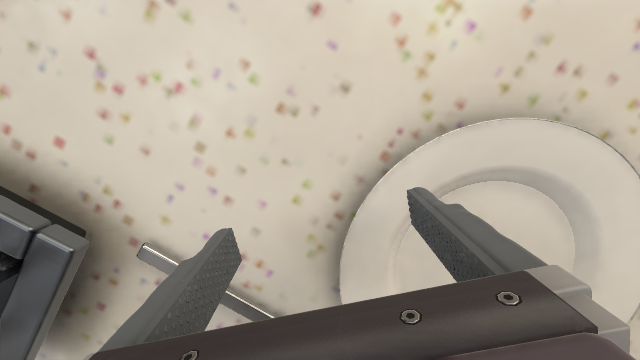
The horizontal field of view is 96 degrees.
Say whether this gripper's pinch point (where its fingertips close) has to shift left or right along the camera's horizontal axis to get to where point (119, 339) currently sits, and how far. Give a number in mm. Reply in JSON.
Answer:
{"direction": "left", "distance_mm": 67}

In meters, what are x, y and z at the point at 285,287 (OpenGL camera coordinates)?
(-0.032, -0.100, -0.271)

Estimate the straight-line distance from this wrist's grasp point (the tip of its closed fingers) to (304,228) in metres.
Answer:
0.08

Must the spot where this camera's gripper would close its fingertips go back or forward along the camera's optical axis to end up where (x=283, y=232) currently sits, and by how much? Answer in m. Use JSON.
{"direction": "forward", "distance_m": 0.074}

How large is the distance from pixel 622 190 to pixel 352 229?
21.1 centimetres

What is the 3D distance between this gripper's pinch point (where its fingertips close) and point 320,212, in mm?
69

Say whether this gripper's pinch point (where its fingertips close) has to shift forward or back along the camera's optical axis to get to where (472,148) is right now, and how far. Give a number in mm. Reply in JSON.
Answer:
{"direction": "forward", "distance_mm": 35}

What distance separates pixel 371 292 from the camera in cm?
25.1

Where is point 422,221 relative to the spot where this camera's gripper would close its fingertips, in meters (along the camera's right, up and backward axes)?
(0.054, 0.007, 0.028)

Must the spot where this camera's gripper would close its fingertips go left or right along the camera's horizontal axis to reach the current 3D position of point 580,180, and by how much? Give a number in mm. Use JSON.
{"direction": "right", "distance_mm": 201}

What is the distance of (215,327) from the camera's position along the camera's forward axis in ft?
0.93

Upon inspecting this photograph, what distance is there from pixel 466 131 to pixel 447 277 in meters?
0.13

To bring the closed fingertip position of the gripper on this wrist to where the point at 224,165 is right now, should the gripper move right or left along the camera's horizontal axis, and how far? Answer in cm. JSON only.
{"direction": "left", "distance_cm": 8.1}

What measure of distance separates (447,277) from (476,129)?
5.28 inches

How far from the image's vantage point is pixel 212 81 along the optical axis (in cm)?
22.7

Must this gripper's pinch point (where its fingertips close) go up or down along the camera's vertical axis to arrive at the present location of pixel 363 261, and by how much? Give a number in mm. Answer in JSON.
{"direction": "down", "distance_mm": 39}

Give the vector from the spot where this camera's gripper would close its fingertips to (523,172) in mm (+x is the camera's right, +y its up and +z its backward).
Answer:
(159, 35, -45)

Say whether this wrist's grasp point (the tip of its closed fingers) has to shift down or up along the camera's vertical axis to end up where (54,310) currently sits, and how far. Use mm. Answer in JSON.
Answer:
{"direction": "down", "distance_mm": 74}

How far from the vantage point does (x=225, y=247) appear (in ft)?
0.55

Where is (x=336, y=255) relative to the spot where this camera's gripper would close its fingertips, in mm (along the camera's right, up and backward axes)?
(14, -39, -79)
